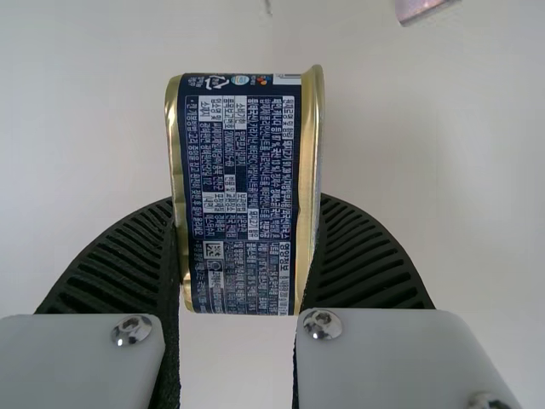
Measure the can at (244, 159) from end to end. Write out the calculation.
Physical size ~ 7.7 cm
Opposite edges: (244, 74), (244, 313)
Apparent size = 313 - 74 = 239 px
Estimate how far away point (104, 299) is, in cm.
7.7
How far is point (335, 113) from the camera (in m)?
0.224
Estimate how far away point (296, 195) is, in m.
0.103
